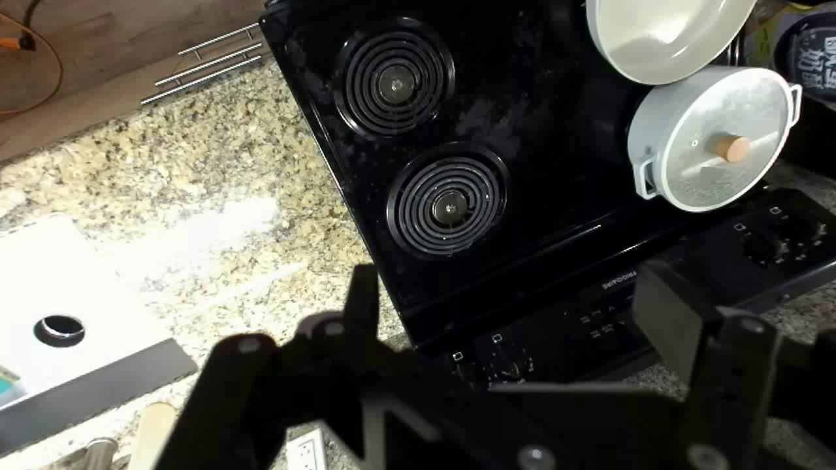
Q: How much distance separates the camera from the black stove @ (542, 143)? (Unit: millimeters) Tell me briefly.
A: Along the camera's viewing axis, the black stove @ (542, 143) is 842 millimeters out.
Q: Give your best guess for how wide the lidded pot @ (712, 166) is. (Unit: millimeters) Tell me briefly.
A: Edge to edge, the lidded pot @ (712, 166) spans 257 millimeters.
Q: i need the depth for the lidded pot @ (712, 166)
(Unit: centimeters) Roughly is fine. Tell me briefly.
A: The lidded pot @ (712, 166) sits 83 centimeters from the camera.
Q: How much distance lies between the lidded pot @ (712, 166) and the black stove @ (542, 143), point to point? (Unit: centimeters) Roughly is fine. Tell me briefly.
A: The distance of the lidded pot @ (712, 166) from the black stove @ (542, 143) is about 30 centimeters.
